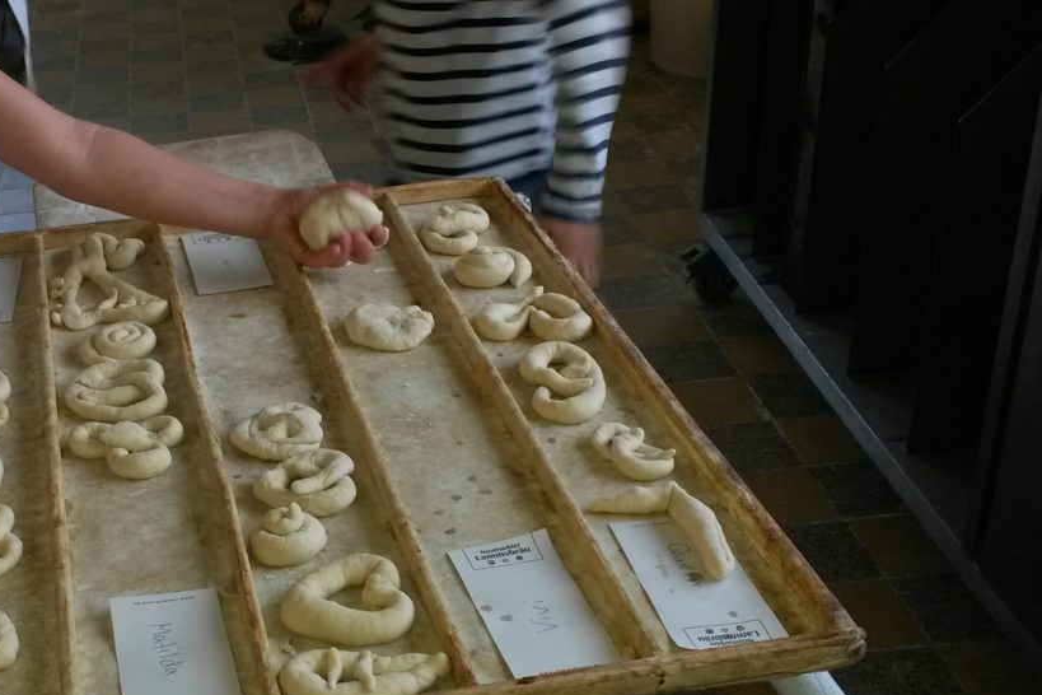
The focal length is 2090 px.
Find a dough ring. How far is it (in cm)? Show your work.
Position in the image: (355, 677)
Endpoints: (277, 684), (448, 670)
Apparent size = √((448 − 277)² + (684 − 670)²) = 172 px
Real size ≈ 12.3 cm
Distance = focal length × real size ÷ apparent size = 2090 × 12.3 ÷ 172 = 149.5 cm
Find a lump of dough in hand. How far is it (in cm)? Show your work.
Position in the image: (337, 217)
Endpoints: (299, 229), (374, 204)
Apparent size = √((374 − 299)² + (229 − 204)²) = 79 px
Real size ≈ 7.4 cm
Distance = focal length × real size ÷ apparent size = 2090 × 7.4 ÷ 79 = 195.8 cm
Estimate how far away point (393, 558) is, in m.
1.65
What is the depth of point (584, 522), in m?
1.64
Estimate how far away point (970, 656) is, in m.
2.56
